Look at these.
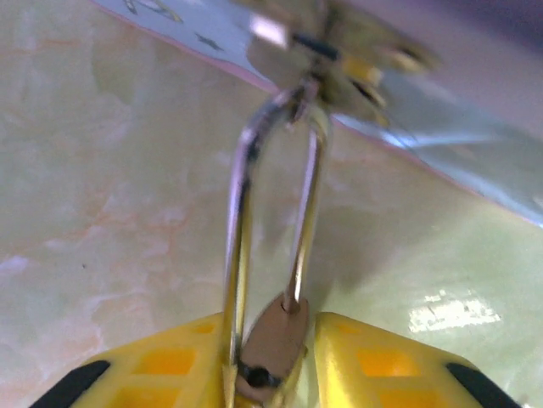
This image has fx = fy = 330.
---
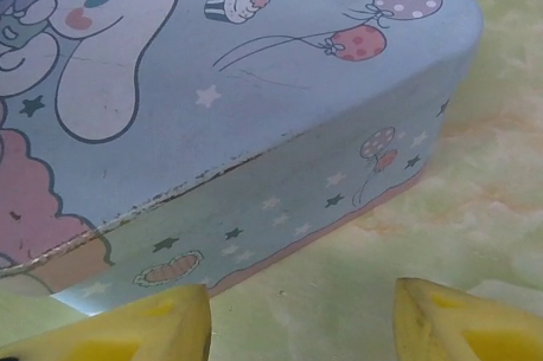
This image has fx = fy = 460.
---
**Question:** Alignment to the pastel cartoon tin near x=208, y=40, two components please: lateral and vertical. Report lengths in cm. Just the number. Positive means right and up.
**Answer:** [-2.3, +4.3]

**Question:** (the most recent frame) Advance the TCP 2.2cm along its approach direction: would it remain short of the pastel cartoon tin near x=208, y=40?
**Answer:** yes

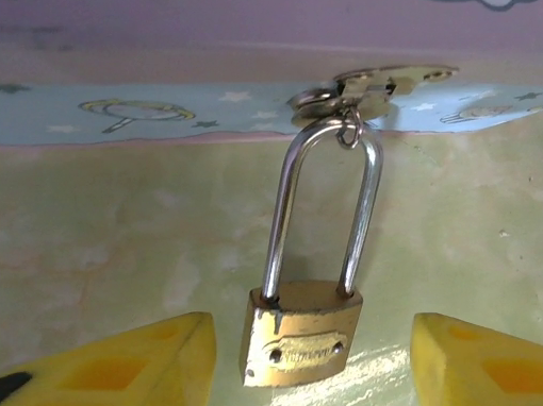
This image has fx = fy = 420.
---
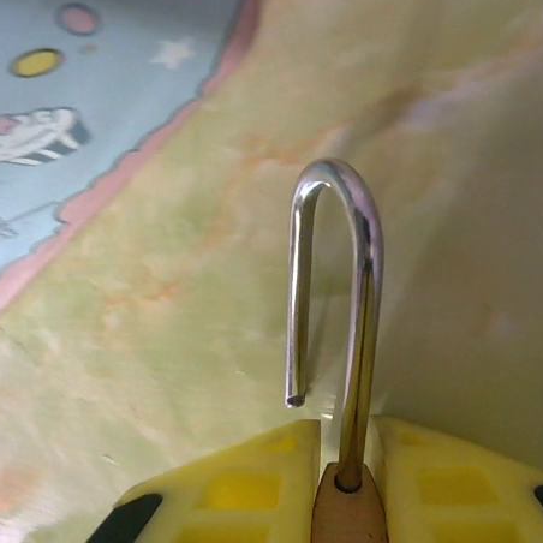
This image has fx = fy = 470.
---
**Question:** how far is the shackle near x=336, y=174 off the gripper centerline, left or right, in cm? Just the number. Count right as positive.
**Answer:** -0.2

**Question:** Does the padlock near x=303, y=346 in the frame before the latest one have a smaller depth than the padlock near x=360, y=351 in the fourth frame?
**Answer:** no

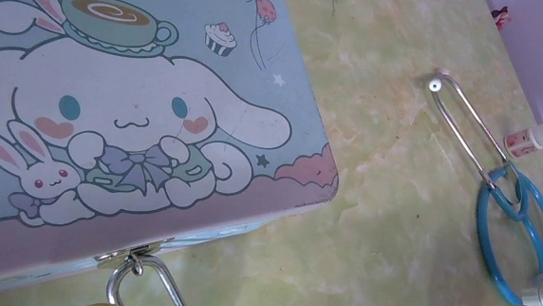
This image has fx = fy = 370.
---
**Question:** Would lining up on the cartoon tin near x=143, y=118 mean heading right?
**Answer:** no

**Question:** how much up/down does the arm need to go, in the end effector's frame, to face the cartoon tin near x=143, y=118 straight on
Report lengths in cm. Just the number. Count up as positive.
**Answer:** +3.0

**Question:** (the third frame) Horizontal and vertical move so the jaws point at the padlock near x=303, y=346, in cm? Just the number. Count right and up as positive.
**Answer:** [-0.2, -1.7]

